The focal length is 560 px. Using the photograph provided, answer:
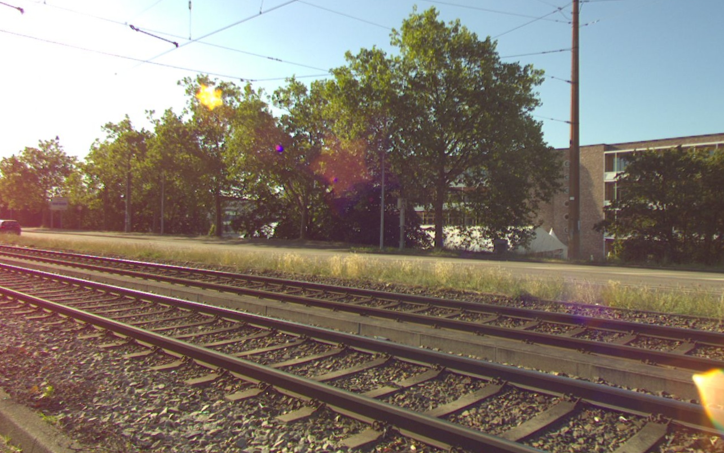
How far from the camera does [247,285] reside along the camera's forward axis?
1290 cm

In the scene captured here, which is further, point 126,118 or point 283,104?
point 126,118

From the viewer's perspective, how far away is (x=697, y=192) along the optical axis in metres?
29.1

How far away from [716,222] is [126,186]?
56067mm

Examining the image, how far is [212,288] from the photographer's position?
11.4 metres

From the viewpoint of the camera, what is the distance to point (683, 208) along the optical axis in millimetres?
28778

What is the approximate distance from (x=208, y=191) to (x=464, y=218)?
23.7 m

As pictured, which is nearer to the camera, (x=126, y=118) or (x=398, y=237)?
(x=398, y=237)

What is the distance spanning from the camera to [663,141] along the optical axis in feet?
249

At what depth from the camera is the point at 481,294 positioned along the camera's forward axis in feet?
33.8

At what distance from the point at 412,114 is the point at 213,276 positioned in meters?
20.3

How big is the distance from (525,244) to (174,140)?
31560 mm

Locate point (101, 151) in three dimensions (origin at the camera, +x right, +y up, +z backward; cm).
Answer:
(-2687, 759, -5939)

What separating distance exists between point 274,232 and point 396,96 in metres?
22.9

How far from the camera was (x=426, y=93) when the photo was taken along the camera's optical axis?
32.6 meters

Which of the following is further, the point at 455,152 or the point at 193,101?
the point at 193,101

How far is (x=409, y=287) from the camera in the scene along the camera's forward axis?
11.5 metres

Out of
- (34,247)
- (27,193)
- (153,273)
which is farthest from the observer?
(27,193)

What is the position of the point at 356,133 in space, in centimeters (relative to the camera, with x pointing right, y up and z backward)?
(-32, 512, -3195)

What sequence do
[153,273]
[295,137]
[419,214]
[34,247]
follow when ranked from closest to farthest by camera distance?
[153,273] → [34,247] → [419,214] → [295,137]

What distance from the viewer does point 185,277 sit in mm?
14821

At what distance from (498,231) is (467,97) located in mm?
8109

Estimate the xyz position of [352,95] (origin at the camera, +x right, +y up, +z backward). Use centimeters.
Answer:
(-54, 754, -3300)
